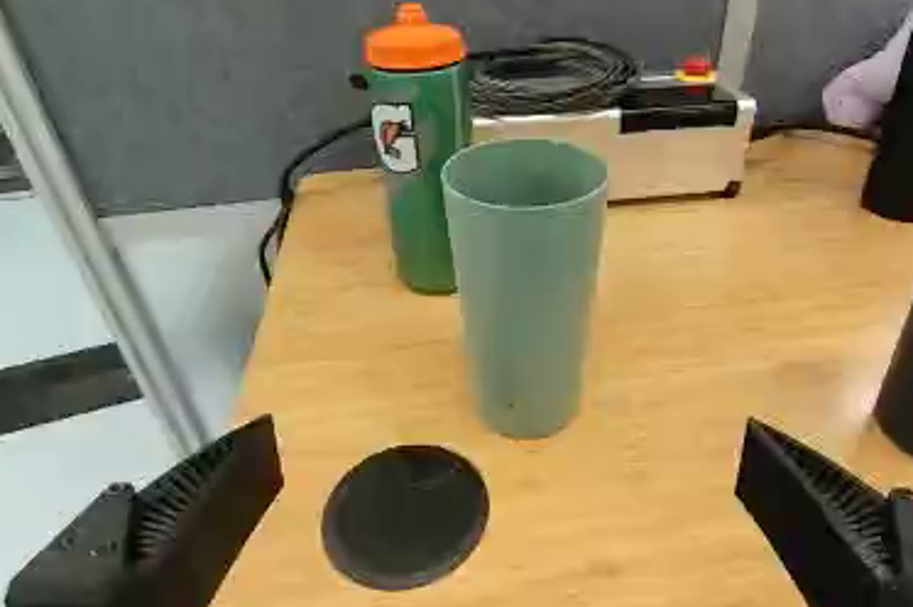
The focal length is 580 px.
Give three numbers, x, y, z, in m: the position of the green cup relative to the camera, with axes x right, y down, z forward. (0.015, -0.009, 0.294)
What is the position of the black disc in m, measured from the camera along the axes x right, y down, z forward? (-0.061, 0.122, 0.330)
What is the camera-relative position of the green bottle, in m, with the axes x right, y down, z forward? (-0.065, -0.167, 0.400)
